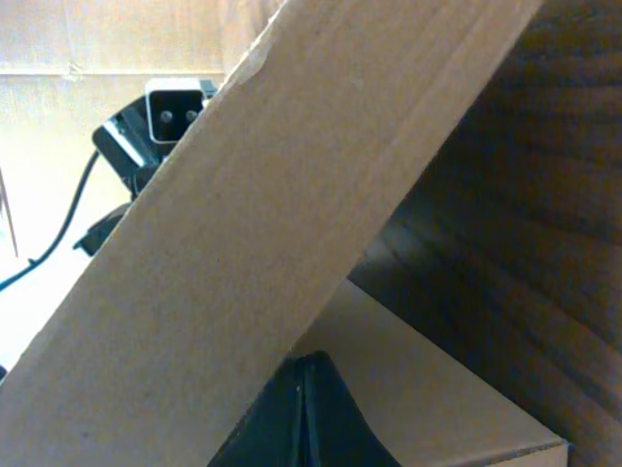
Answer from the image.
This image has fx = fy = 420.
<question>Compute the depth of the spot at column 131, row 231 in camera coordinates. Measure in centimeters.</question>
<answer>8.0 centimeters or so.</answer>
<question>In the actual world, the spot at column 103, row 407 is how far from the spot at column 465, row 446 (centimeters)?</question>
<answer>Estimated: 8.3 centimeters.</answer>
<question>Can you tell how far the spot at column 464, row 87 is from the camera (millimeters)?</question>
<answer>That's 80 millimeters.</answer>
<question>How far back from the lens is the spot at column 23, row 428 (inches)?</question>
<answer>That's 3.3 inches.</answer>
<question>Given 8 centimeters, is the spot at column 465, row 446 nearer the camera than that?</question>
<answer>Nope.</answer>
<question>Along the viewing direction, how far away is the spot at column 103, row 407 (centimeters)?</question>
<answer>8.5 centimeters, roughly.</answer>
